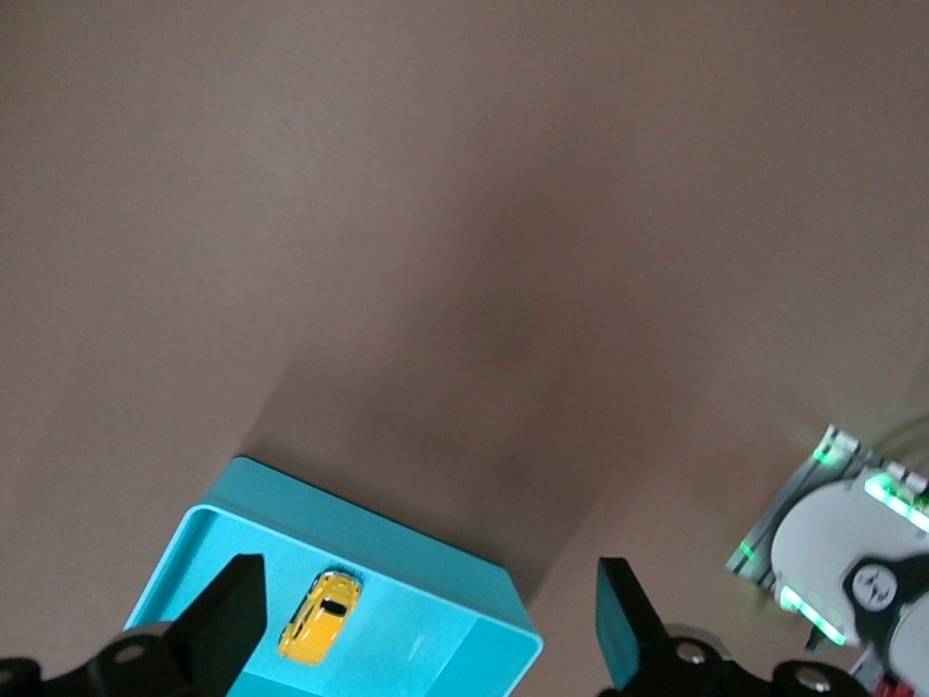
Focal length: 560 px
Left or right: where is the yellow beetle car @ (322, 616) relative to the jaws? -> Confirmed: left.
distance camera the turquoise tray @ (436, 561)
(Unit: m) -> Looks like 0.521 m.
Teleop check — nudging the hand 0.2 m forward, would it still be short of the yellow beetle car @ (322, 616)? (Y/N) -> Y.
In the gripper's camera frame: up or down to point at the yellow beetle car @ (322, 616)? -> Down, toward the yellow beetle car @ (322, 616).
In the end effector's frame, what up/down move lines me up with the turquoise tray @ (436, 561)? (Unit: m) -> The gripper should go 0.160 m down.
